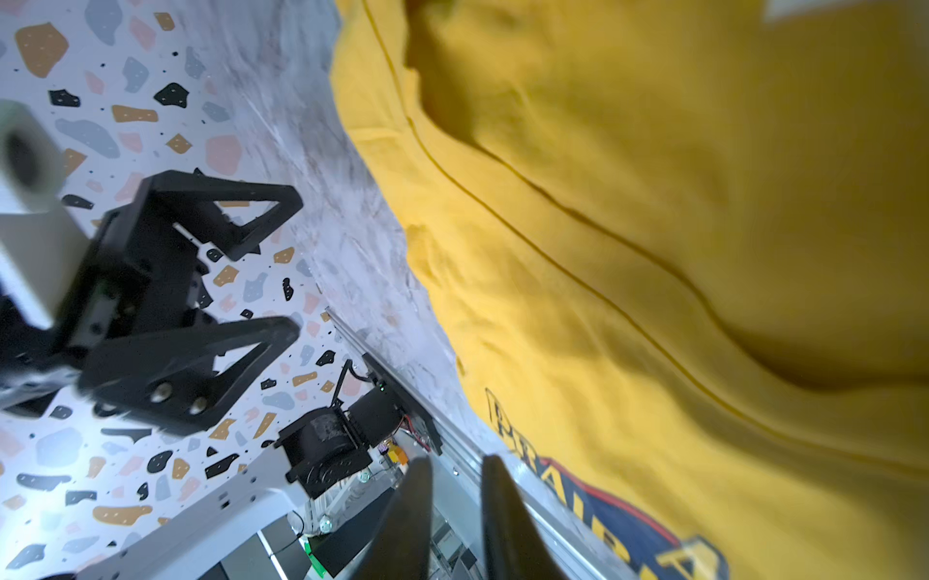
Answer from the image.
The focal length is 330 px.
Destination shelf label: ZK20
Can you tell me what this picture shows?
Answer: A yellow garment with dark lettering lies on a pale marbled surface, with a black robot gripper, a speckled terrazzo-patterned backdrop and some equipment around it.
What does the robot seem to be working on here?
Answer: It seems to be handling or folding a piece of clothing laid out on a table.
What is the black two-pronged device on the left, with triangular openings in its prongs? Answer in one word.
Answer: Gripper
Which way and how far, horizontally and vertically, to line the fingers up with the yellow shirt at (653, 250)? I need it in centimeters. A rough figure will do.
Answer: right 4cm and up 6cm
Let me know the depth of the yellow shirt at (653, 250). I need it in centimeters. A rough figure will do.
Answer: 7cm
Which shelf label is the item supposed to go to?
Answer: It is supposed to go to the shelf labelled ZK20.
